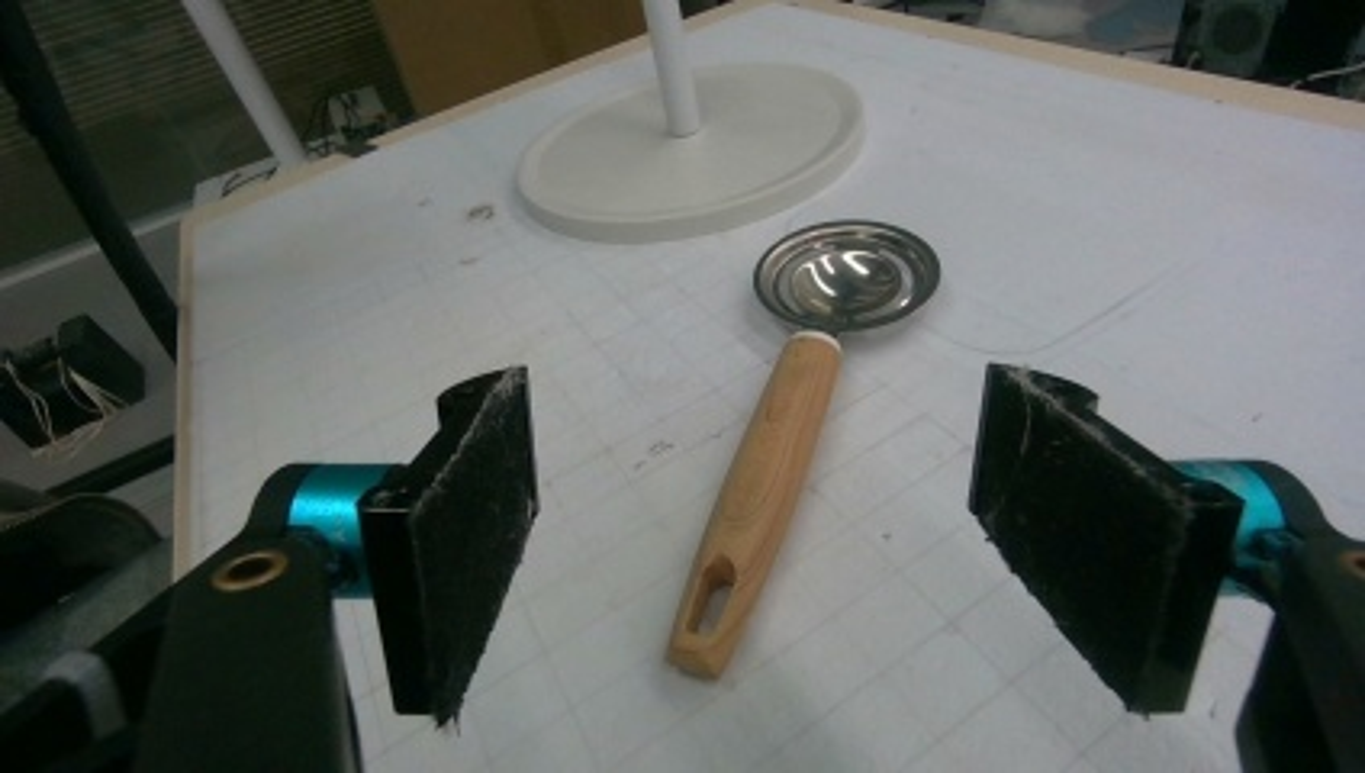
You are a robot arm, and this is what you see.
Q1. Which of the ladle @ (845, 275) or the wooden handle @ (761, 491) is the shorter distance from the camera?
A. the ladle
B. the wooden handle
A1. B

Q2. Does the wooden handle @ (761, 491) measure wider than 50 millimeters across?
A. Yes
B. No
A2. B

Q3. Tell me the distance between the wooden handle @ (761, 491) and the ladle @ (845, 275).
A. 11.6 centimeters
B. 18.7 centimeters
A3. A

